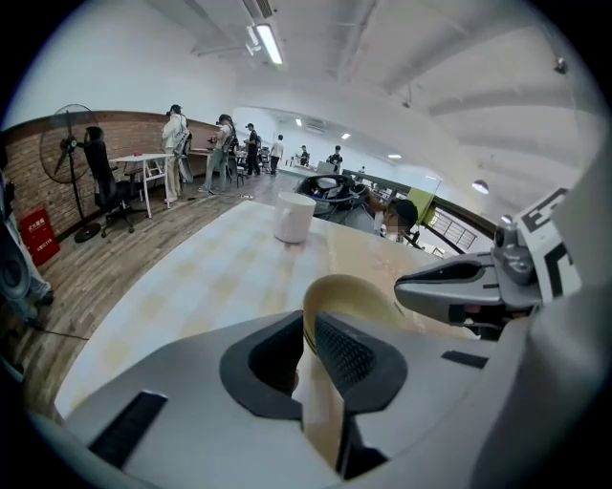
line length the spot at (287, 285) to the spot at (244, 206) (metres) ... 0.29
distance camera to the spot at (242, 190) (metres) ... 2.81
the spot at (338, 113) / the spot at (230, 169) distance (metres) ... 2.95
nearest pick (the spot at (287, 285), the spot at (230, 169)) ... spot at (287, 285)
the spot at (244, 206) depth estimate (metres) ... 0.39
farther object (the spot at (176, 206) | the spot at (271, 250)) ... spot at (176, 206)
the spot at (338, 113) camera distance (metres) ... 2.87
